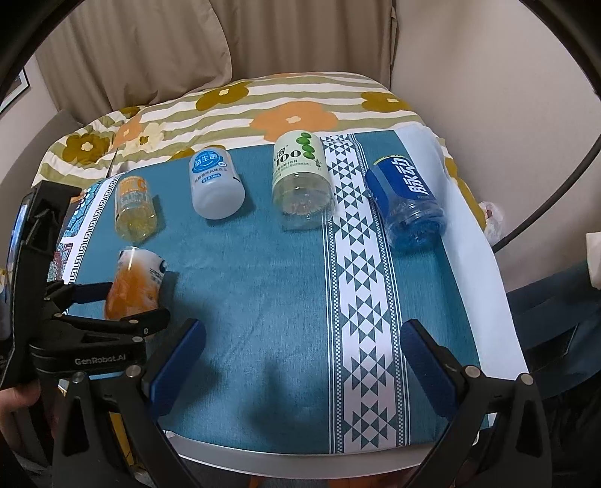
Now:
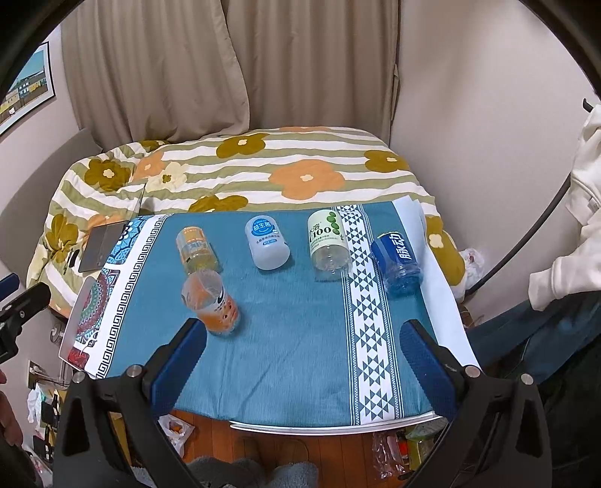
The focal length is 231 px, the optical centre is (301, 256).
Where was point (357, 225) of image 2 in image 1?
[346, 155]
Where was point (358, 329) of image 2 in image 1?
[346, 304]
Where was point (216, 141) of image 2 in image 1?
[195, 96]
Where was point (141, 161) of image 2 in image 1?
[120, 129]
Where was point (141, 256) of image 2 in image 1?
[91, 224]
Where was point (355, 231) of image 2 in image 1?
[344, 163]
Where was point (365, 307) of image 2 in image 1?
[358, 269]
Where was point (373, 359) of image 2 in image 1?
[368, 354]
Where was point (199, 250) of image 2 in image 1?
[130, 202]
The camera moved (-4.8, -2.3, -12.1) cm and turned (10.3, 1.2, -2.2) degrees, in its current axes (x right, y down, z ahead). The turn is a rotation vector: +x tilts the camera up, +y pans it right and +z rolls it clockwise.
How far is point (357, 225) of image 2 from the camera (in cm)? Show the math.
In image 1: (346, 155)
Lens distortion: too large to triangulate
Depth by eye ≈ 45.2 cm
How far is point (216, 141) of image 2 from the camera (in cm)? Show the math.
In image 1: (195, 96)
Lens distortion: too large to triangulate
Depth by eye ≈ 110.5 cm
